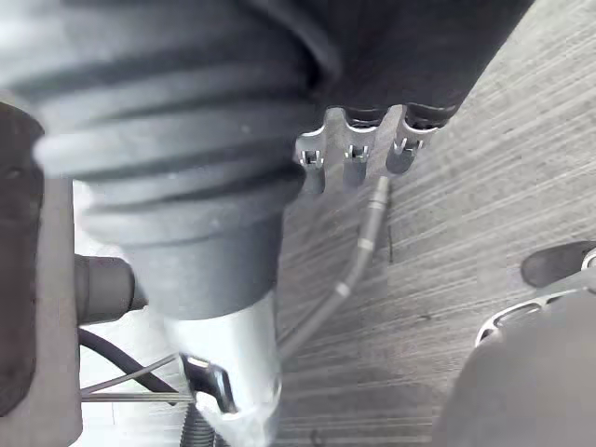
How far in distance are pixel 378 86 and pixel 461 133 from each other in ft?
1.653

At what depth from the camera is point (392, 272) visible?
1.728 ft

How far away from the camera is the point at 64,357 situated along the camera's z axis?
14.9cm

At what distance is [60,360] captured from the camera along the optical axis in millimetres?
146

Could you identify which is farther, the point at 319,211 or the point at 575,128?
the point at 319,211

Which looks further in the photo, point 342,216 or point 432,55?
point 342,216

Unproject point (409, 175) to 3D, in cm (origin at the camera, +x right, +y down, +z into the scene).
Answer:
(21.8, -10.8, 52.2)

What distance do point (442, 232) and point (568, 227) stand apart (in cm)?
16.4

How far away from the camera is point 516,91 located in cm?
44.2

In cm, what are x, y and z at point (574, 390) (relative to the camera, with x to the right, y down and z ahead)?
(10.6, 5.9, 10.3)

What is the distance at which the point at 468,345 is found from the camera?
460mm

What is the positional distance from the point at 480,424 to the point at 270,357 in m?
0.113

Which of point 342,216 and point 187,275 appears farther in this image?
point 342,216

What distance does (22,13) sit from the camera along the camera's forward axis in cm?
3.4

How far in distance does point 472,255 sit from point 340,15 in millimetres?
517

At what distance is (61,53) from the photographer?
0.112 feet

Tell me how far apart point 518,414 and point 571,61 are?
54.7 centimetres

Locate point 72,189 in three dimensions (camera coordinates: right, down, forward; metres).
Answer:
(-0.150, -0.030, 0.192)

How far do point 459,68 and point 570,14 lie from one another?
0.577 metres

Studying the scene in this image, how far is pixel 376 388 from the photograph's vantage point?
1.745ft

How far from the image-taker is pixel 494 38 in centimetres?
6.5
